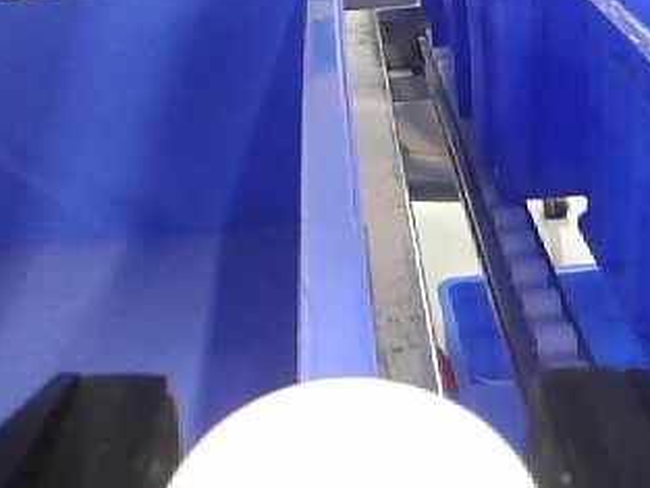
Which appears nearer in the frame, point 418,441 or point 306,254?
point 418,441

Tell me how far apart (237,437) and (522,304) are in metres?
0.501

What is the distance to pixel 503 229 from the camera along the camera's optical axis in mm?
651

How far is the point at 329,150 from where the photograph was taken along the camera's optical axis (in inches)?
14.48

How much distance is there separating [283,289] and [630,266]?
19.5 cm

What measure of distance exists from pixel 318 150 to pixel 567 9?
12.40 inches

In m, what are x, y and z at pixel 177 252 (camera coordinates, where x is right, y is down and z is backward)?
(-0.092, 0.005, -0.642)

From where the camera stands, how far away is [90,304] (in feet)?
1.988

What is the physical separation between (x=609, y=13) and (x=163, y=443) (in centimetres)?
47.6

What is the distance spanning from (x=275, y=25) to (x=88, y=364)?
0.735 feet

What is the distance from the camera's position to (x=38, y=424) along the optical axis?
4.17 inches

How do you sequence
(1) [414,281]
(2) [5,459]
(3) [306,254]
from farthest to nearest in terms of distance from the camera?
(1) [414,281] → (3) [306,254] → (2) [5,459]

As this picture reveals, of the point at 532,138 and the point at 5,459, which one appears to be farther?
the point at 532,138

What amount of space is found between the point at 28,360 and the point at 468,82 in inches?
14.42

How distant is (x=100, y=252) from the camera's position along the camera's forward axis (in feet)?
2.143

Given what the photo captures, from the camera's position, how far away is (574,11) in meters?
0.622

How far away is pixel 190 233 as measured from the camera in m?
0.662

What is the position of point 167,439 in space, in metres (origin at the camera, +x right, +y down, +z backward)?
(-0.018, 0.021, -0.116)

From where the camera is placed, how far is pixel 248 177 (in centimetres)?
65.4

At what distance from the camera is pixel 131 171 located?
651mm

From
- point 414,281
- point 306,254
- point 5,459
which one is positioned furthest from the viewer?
point 414,281

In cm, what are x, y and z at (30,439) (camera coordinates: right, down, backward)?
(-2.9, 1.9, -10.3)
